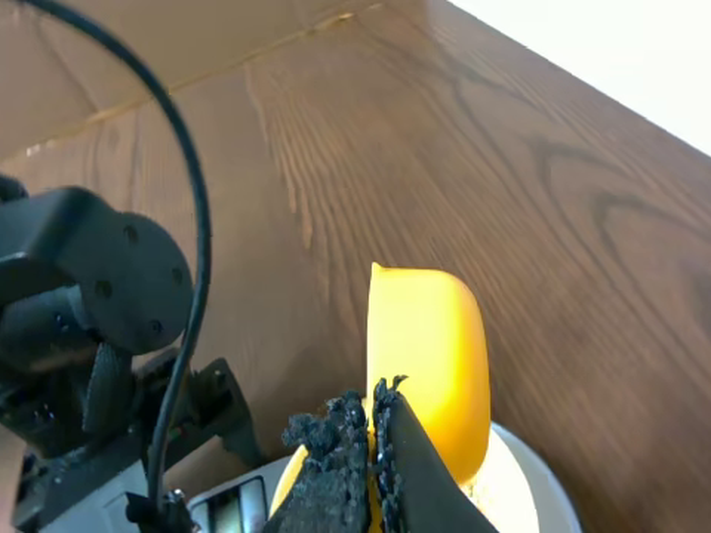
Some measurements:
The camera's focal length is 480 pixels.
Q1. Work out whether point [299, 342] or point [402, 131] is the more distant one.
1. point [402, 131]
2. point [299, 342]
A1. 1

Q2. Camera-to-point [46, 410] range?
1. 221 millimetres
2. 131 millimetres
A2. 1

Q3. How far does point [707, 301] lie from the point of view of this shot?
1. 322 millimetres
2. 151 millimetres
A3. 1

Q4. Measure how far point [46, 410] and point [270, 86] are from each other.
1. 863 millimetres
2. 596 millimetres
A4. 2

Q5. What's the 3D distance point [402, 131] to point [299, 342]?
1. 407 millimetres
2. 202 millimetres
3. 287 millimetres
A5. 3

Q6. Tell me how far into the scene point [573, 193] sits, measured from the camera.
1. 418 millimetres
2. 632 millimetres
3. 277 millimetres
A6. 1

